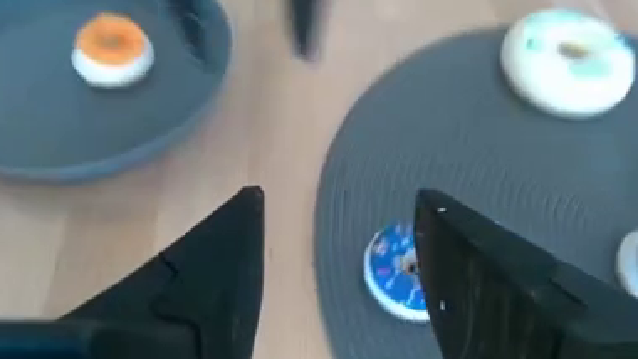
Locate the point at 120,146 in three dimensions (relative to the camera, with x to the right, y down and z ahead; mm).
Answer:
(-115, -19, 308)

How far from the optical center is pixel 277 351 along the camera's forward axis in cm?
25.5

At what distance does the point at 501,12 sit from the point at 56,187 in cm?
34.7

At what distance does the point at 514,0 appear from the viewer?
43.8cm

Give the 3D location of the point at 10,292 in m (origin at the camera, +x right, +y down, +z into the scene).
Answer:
(-0.147, 0.054, 0.256)

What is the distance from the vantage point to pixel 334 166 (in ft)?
1.047

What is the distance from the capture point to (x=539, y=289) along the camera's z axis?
7.0cm

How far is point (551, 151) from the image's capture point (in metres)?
0.342

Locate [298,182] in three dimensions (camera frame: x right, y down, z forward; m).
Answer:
(-0.012, 0.001, 0.311)

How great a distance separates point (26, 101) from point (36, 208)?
0.079 m

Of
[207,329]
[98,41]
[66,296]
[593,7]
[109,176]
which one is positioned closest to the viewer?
[207,329]

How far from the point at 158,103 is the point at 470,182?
19.5 centimetres

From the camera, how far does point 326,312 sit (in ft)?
0.878

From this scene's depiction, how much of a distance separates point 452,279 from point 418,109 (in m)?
0.274

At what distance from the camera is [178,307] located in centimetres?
6.2

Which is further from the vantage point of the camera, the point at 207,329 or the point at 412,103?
the point at 412,103

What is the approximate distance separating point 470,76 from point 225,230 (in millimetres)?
326

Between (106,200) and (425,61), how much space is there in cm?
23.1

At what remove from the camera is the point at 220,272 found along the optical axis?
7.1 cm

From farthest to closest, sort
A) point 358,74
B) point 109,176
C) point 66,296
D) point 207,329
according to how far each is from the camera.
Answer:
point 358,74 > point 109,176 > point 66,296 > point 207,329

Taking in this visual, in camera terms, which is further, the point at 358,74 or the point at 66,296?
the point at 358,74

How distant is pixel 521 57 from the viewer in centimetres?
35.9

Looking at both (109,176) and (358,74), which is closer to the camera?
(109,176)
